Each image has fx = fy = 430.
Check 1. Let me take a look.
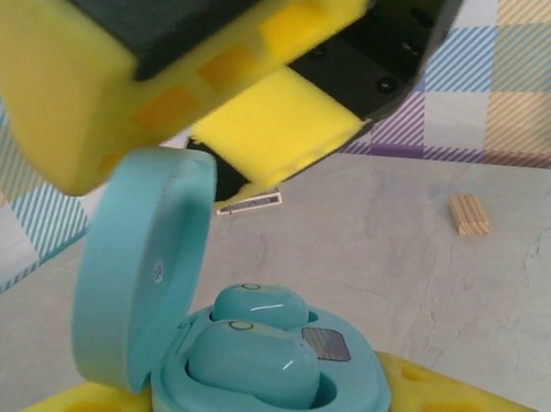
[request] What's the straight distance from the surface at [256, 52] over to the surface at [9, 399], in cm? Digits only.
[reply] 41.9
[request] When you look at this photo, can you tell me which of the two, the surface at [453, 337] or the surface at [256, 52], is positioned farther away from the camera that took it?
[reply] surface at [453, 337]
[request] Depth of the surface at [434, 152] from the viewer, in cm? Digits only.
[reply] 70.3
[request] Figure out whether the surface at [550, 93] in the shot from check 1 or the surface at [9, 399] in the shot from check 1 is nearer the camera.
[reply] surface at [9, 399] in the shot from check 1
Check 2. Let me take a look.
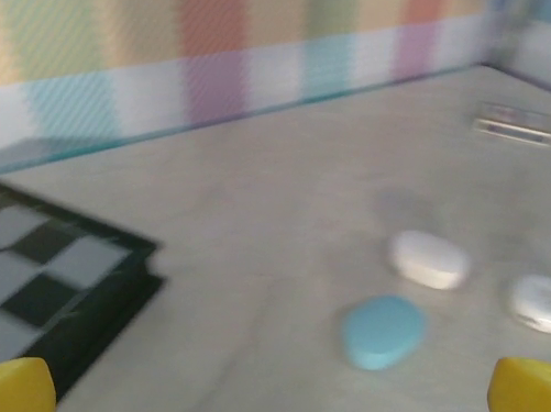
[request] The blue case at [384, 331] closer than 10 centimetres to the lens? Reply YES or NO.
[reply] NO
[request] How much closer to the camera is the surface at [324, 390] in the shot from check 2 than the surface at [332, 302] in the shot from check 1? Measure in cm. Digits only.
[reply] 13.0
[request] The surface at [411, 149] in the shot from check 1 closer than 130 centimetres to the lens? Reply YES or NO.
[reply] YES
